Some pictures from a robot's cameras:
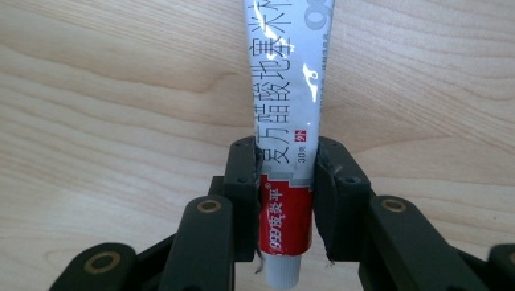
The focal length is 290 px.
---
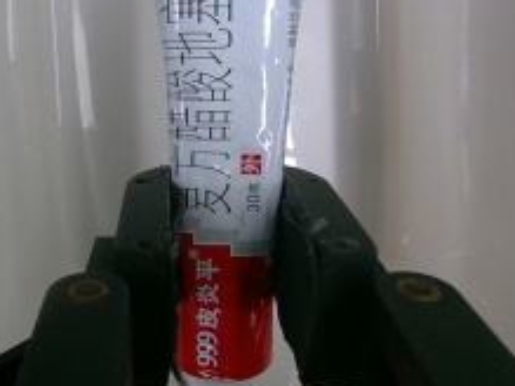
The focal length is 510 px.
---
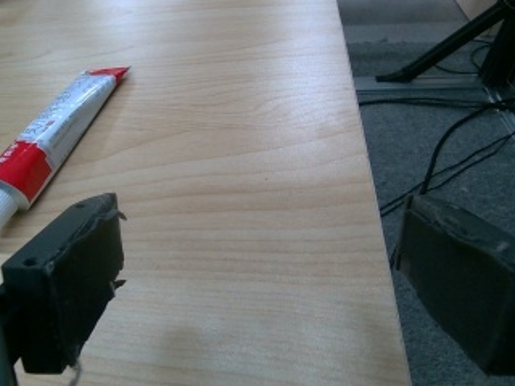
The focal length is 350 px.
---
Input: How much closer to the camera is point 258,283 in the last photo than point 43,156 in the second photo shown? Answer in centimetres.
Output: 10.0 centimetres
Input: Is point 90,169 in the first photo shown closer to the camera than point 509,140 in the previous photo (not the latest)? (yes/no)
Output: yes
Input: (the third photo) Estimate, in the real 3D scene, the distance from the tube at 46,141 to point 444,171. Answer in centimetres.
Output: about 99.4 centimetres
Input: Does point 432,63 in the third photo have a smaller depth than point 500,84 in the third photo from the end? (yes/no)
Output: no
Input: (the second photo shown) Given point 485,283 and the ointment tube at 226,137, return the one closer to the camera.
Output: the ointment tube at 226,137
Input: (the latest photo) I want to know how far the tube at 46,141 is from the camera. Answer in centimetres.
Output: about 15.7 centimetres
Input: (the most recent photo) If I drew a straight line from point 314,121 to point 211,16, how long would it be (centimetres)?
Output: about 15.0 centimetres
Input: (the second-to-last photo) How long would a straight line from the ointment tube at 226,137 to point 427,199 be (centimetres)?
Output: about 18.9 centimetres
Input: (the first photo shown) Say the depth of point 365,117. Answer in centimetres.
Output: about 13.7 centimetres
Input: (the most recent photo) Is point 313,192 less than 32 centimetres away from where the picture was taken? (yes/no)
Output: yes
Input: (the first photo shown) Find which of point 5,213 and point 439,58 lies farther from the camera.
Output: point 5,213
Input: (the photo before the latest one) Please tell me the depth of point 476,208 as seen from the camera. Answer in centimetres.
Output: about 26.2 centimetres
